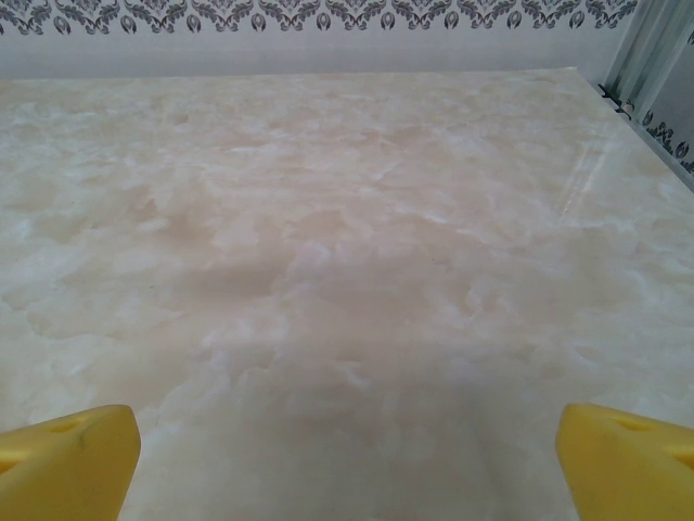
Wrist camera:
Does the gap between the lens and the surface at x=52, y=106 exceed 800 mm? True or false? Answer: false
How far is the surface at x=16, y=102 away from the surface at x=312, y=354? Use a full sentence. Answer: The segment joining the surface at x=16, y=102 and the surface at x=312, y=354 has a length of 373 mm.
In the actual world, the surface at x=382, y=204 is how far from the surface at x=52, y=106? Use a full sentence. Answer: The distance from the surface at x=382, y=204 to the surface at x=52, y=106 is 309 mm.
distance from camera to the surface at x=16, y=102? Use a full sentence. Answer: The surface at x=16, y=102 lies at roughly 373 mm from the camera.
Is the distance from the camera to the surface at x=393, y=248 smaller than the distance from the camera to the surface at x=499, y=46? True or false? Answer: true
